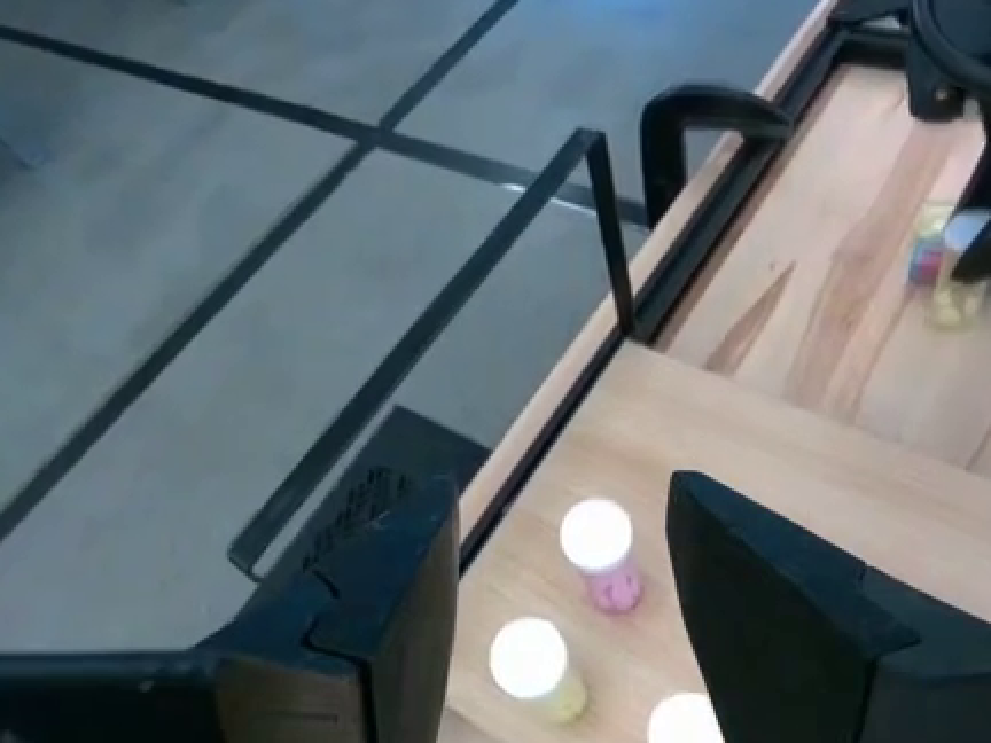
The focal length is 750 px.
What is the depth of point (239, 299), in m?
1.862
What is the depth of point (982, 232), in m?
0.342
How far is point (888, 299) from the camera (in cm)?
42.0
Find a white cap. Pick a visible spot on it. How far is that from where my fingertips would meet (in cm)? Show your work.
Where the fingertips would meet: at (562, 508), depth ~ 11.0 cm
White cap: at (528, 647), depth ~ 25.2 cm
Forward = object depth - fingertip depth = 25.2 - 11.0 = 14.2 cm
Right of the fingertips ~ 0.2 cm
Down from the fingertips ~ 7.2 cm
Distance = sqrt(forward**2 + right**2 + down**2) = sqrt(14.2**2 + 0.2**2 + 7.2**2) = 15.9 cm
